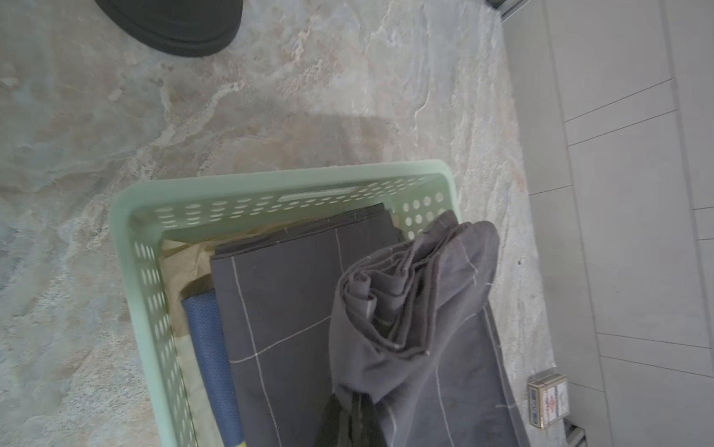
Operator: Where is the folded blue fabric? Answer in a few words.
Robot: Next to the gray fabric
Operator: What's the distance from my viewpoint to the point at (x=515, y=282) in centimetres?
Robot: 43
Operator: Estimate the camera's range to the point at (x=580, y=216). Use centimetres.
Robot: 47
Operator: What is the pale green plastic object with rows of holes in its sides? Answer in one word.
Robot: Basket
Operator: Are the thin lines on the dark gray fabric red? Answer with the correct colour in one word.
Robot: White
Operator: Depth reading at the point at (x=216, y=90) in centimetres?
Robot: 24
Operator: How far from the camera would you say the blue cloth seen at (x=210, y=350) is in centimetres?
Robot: 18
